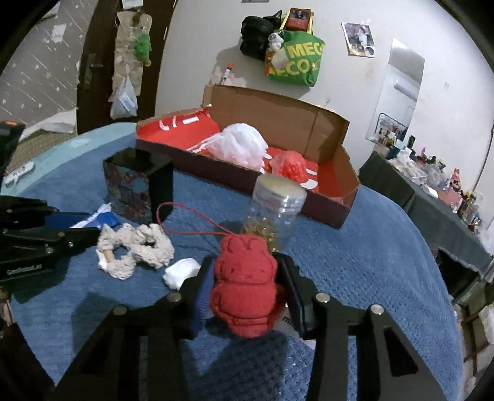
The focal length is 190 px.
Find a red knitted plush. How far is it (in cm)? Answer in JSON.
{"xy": [244, 278], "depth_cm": 9.8}
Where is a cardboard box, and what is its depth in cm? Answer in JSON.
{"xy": [324, 204], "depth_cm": 22.2}
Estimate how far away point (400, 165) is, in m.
0.751
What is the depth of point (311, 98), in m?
1.041
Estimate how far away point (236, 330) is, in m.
0.088
